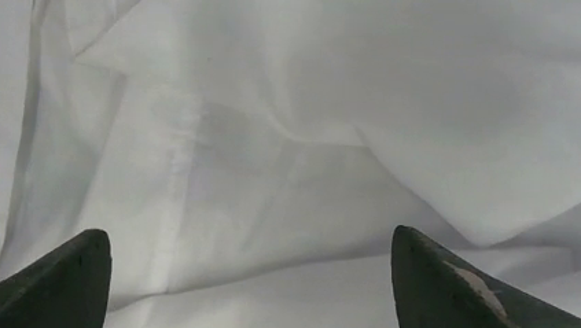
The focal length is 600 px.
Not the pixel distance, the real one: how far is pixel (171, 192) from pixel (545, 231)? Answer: 170 millimeters
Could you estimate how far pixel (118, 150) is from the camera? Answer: 264 millimeters
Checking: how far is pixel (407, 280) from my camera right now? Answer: 131 millimeters
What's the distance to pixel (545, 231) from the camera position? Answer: 272 millimeters
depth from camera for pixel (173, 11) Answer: 246 millimeters
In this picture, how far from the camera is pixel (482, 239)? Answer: 266 millimeters
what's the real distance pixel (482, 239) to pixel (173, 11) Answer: 166 millimeters
